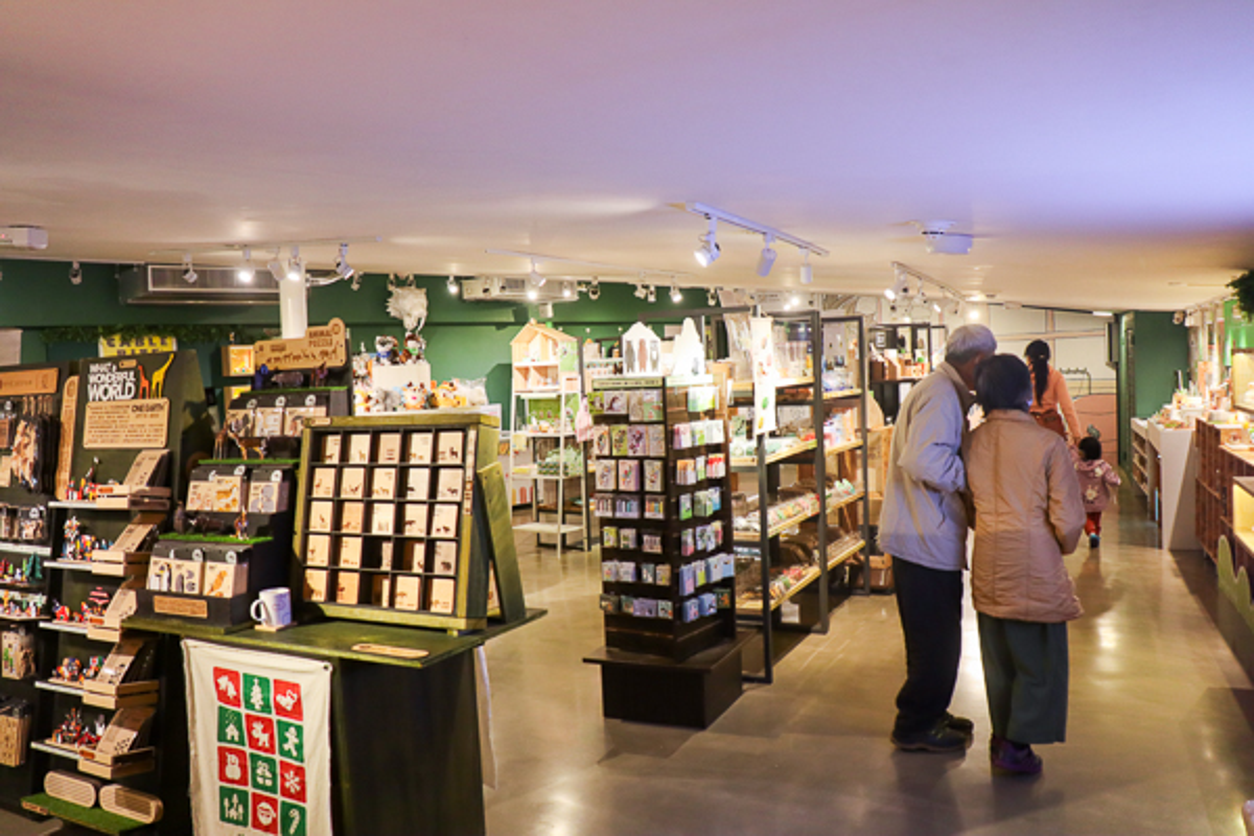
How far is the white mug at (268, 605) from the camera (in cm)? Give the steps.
Endpoints: (249, 608), (291, 608)
Physical size ≈ 15.3 cm
Apparent size = 291 - 249 = 42 px
Focal length ≈ 940 px
Depth = focal length · physical size / apparent size = 940 · 15.3 / 42 = 342.4 cm
